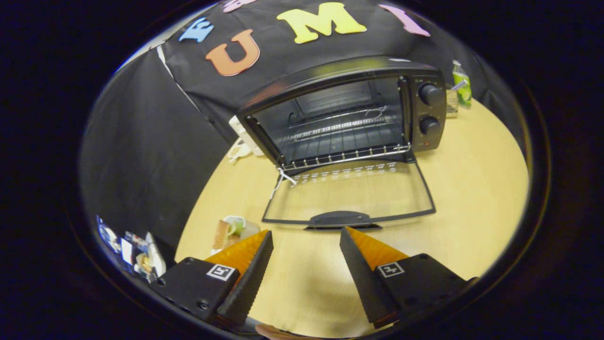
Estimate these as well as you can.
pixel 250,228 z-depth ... 0.246 metres
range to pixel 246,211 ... 0.309 metres
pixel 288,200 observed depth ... 0.284 metres
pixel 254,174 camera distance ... 0.390 metres
